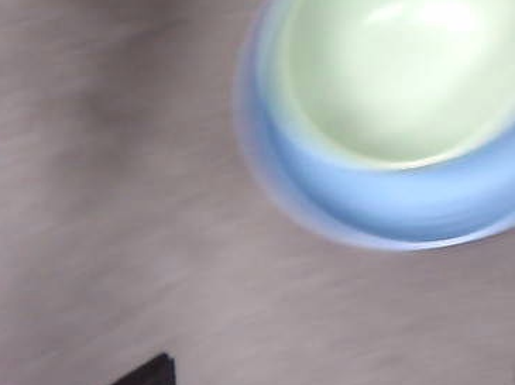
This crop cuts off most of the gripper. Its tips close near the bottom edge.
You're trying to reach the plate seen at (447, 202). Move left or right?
right
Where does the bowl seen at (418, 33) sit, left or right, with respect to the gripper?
right
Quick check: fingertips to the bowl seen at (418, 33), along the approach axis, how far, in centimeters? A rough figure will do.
28
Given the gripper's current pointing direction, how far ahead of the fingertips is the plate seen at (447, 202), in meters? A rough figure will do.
0.22
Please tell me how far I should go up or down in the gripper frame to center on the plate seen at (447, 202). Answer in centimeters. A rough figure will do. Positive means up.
-4
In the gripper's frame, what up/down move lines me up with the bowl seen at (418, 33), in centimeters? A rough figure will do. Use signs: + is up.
4
